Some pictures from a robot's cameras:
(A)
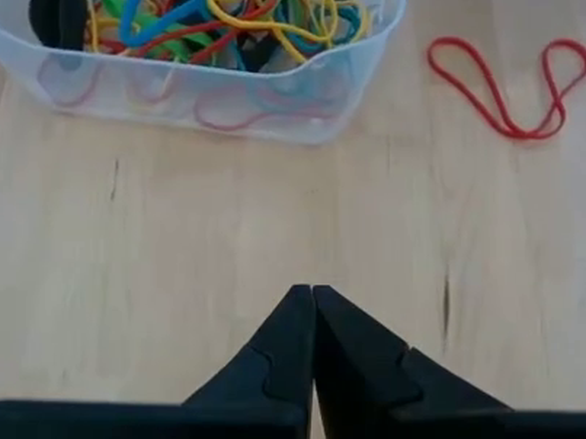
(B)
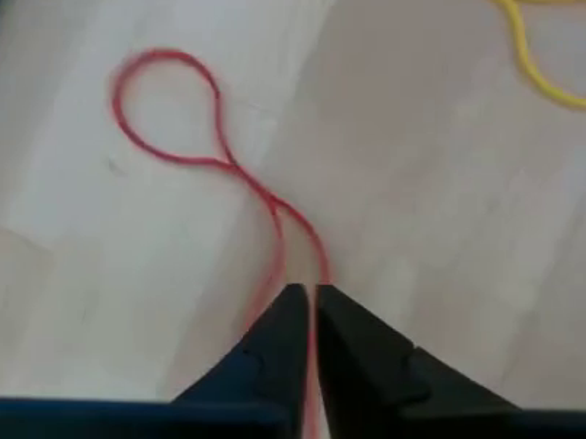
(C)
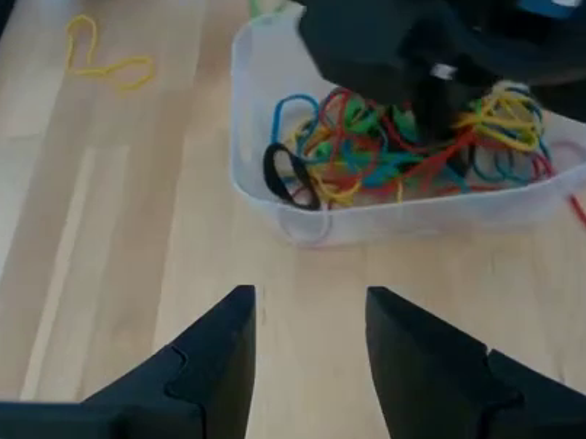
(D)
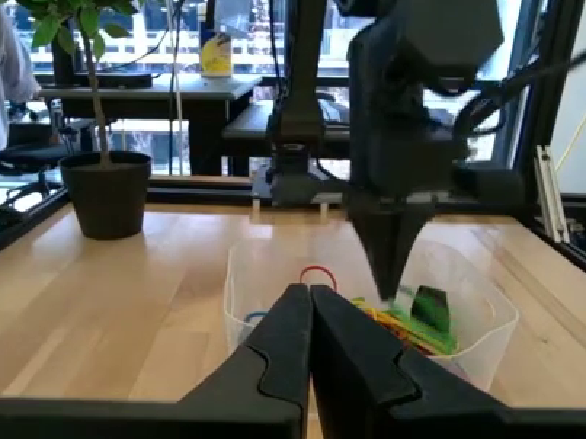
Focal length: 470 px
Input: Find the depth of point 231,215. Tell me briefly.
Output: Around 711 millimetres.
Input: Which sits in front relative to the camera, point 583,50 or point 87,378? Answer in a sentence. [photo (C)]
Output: Point 583,50 is closer.
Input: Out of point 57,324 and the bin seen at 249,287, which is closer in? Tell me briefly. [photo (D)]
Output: Point 57,324, by the look of it.
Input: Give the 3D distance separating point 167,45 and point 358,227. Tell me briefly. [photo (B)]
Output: Approximately 79 millimetres.
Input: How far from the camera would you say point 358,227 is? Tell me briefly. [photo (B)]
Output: Estimated at 140 millimetres.
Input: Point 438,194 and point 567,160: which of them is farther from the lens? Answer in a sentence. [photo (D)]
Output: Point 567,160 lies farther out.
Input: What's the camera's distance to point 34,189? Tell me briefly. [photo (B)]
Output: Roughly 135 millimetres from the viewpoint.
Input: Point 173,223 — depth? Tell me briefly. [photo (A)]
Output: Approximately 227 millimetres.
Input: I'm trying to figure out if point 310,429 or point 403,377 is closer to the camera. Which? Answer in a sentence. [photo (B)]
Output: Point 403,377 is the nearer one.
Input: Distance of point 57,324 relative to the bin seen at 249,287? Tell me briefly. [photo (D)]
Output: Best guess: 189 millimetres.
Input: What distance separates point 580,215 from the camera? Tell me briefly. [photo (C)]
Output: Around 294 millimetres.
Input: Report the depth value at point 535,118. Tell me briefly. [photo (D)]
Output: 713 millimetres or so.
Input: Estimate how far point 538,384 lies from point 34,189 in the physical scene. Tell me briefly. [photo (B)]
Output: About 159 millimetres apart.
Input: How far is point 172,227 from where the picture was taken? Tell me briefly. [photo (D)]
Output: 654 millimetres or so.
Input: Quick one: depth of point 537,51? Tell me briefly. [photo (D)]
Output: Depth: 693 millimetres.
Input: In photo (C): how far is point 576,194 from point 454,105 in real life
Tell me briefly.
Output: Around 100 millimetres, point to point.
